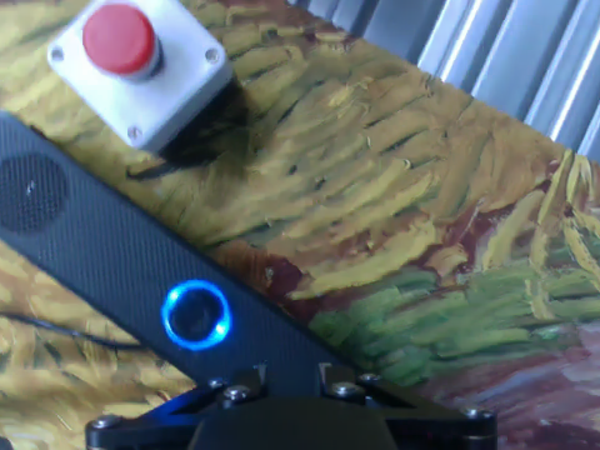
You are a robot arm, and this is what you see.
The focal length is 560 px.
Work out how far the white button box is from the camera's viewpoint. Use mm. 271 mm
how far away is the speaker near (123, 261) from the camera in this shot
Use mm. 301 mm
